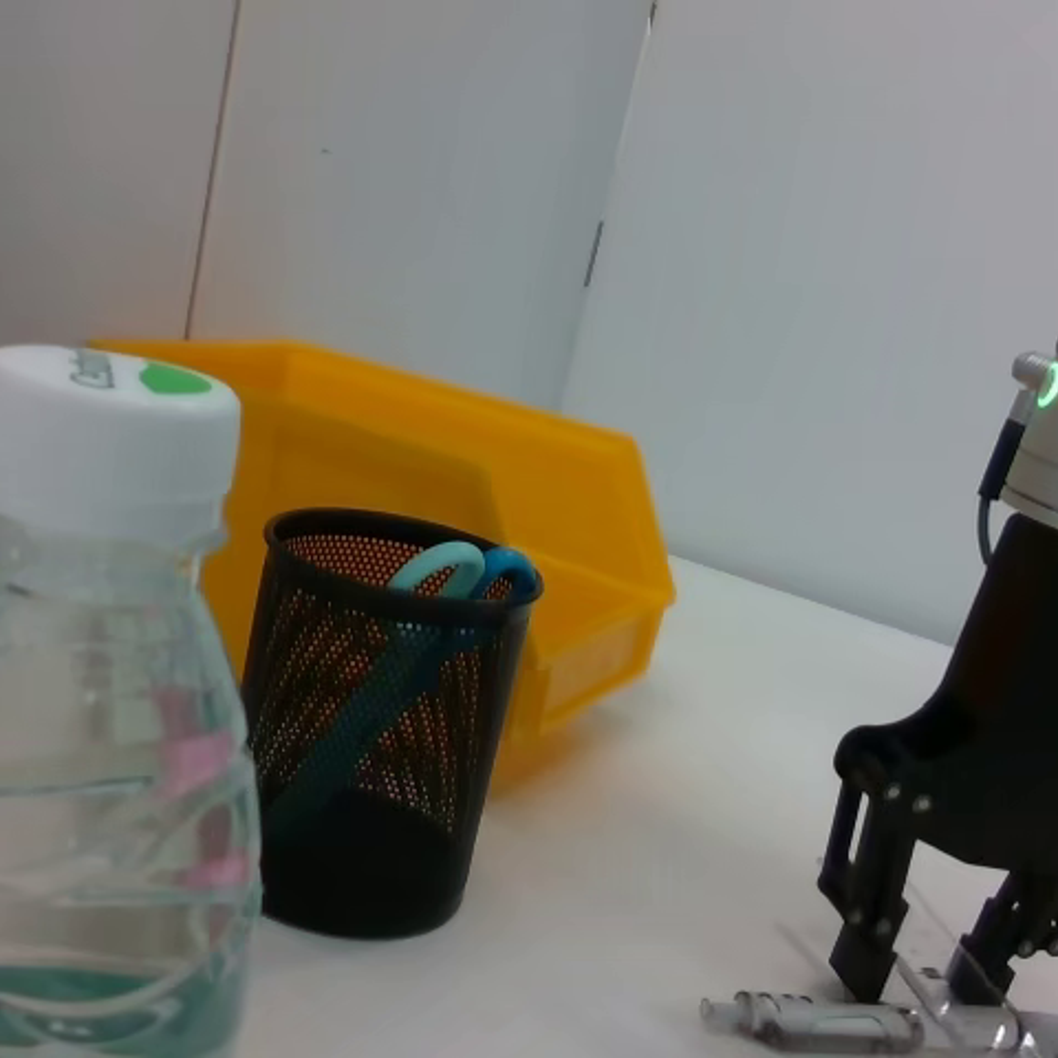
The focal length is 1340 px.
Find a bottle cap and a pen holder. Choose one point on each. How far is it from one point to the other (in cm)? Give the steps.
Bottle cap: pixel (95, 446), depth ≈ 15.2 cm
Pen holder: pixel (373, 688), depth ≈ 36.4 cm
Offset in the image plane ≈ 5.8 cm
Depth offset = 36.4 - 15.2 = 21.2 cm
Total distance = √(offset in the image plane² + depth offset²) = √(5.8² + 21.2²) = 22.0 cm
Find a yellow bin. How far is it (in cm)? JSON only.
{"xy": [344, 430], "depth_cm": 47.7}
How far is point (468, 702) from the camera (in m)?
0.37
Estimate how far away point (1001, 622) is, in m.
0.34
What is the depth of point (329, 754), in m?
0.37
